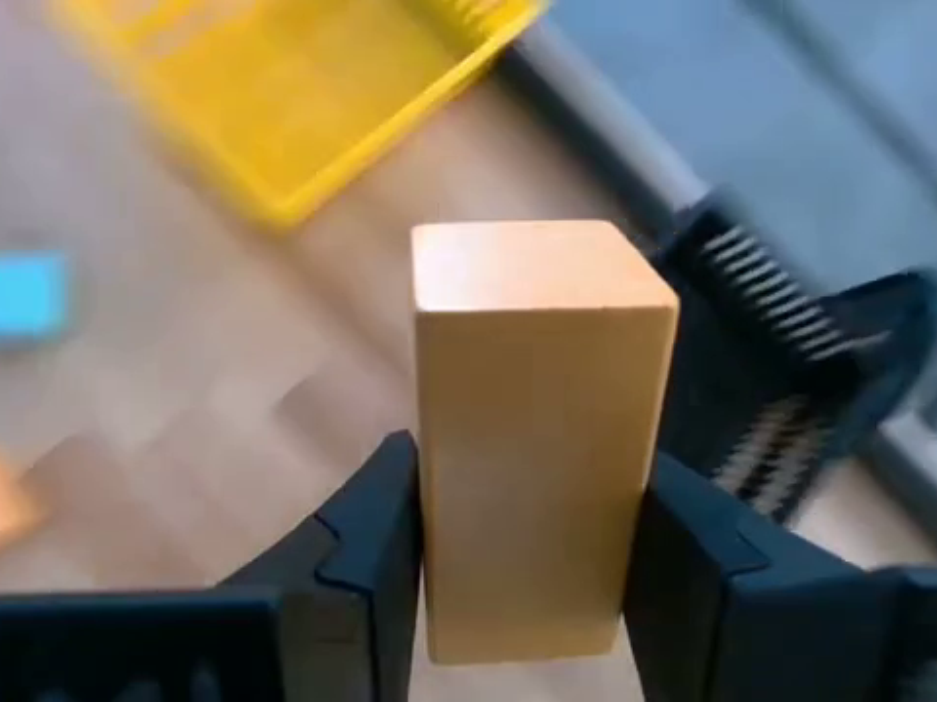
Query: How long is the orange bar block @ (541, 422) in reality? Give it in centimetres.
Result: Approx. 7 cm.
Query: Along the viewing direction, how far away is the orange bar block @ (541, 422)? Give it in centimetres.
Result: Approx. 8 cm.
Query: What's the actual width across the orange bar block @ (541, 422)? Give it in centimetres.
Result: Approx. 3 cm.
